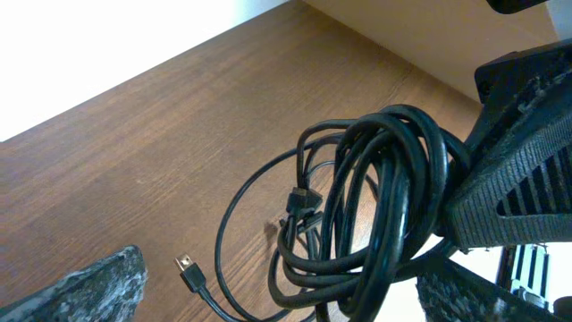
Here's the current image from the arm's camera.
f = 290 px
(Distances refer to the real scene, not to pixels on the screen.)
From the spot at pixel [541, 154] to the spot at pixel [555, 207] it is 2 cm.
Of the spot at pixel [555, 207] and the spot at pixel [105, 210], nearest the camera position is the spot at pixel [555, 207].
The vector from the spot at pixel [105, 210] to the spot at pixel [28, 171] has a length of 13 cm.
